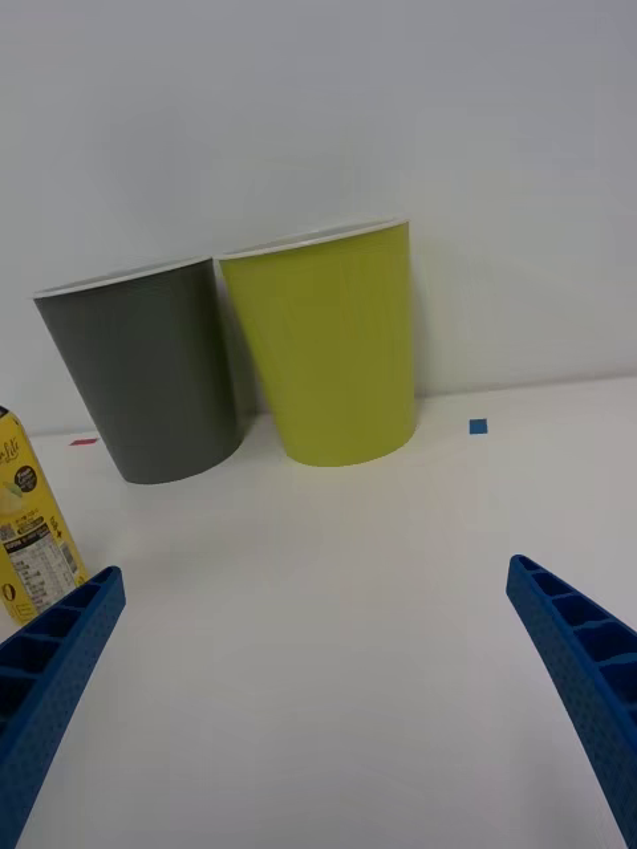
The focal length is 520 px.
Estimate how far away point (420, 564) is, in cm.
39.3
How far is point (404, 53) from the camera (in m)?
0.532
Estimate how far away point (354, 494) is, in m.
0.504
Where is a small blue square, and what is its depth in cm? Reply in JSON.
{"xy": [474, 426], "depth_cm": 59.0}
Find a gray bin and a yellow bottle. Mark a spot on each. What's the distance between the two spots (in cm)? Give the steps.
Gray bin: at (153, 366), depth: about 53.9 cm
Yellow bottle: at (39, 559), depth: about 38.2 cm
Difference in the image plane: about 16.4 cm
Depth difference = 53.9 - 38.2 = 15.7 cm
Straight-line distance = sqrt(difference in the image plane^2 + depth difference^2) = sqrt(16.4^2 + 15.7^2) = 22.7 cm
